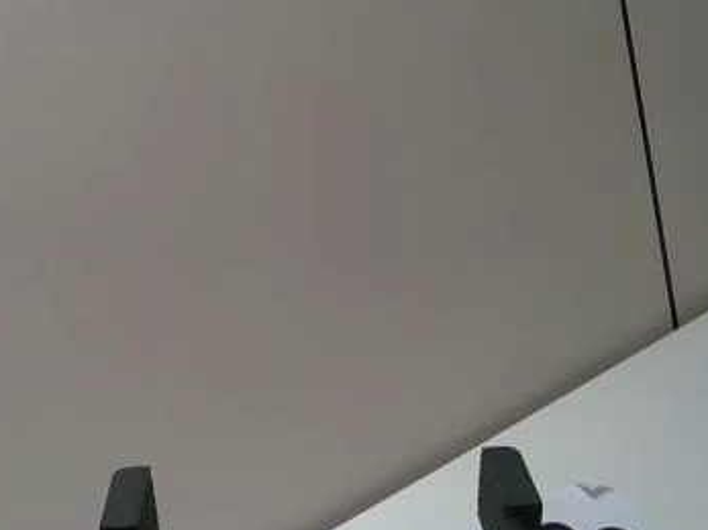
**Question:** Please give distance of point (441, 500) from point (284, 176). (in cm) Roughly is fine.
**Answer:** 19cm.

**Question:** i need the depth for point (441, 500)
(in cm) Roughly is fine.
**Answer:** 45cm.

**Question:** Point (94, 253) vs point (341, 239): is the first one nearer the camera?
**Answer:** Yes.

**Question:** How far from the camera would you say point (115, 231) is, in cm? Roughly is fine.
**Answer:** 37cm.

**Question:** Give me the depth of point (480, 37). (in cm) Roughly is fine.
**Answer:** 45cm.

